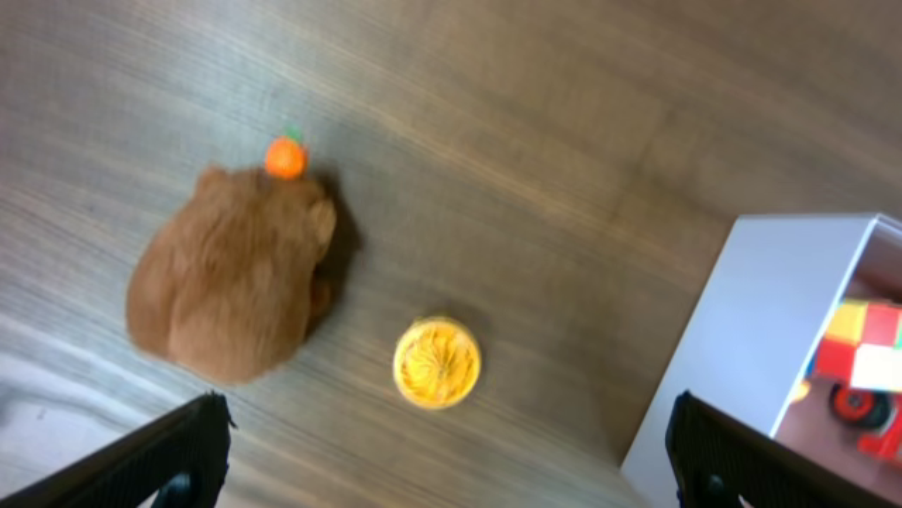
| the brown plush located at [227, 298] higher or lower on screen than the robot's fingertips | higher |
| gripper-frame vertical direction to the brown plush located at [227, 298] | down |
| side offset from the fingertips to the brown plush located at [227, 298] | left: 0.10 m |
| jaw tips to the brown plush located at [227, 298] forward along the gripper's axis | 0.10 m |
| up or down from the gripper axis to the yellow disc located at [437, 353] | down |
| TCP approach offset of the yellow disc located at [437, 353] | 0.14 m |
